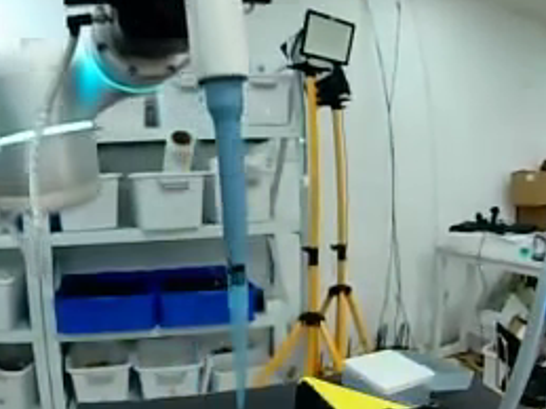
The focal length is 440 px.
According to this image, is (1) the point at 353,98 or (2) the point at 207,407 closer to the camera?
(2) the point at 207,407

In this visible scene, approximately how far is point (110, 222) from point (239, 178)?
1.709 metres

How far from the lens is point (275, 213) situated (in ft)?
7.774

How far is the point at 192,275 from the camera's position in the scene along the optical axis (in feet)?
7.444

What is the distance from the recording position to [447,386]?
0.649 m

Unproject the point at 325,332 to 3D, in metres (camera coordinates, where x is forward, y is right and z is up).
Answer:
(1.901, 0.250, -0.546)

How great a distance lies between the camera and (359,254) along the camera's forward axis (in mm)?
2716

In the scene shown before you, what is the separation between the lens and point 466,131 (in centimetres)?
306.5

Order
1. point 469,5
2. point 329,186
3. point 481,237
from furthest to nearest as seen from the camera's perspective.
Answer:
point 469,5 > point 329,186 > point 481,237

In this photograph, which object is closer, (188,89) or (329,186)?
(188,89)

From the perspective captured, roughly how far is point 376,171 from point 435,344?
46.26 inches

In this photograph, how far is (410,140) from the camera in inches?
113.17

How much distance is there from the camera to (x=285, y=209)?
2389 mm

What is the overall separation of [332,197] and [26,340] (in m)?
1.800

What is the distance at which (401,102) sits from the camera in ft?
9.367

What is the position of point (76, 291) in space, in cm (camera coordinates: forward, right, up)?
(189.5, -89.9, -41.0)

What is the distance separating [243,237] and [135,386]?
77.93 inches

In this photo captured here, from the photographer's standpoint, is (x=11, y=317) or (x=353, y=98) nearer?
(x=11, y=317)

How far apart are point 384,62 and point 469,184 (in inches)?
41.78

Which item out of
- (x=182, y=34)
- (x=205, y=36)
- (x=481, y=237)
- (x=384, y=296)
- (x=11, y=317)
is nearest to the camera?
(x=205, y=36)

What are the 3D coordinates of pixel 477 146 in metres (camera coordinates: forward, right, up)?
(3.101, 1.575, 0.433)

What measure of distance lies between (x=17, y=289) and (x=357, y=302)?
1.960 metres

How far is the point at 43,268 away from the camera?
1.625 metres
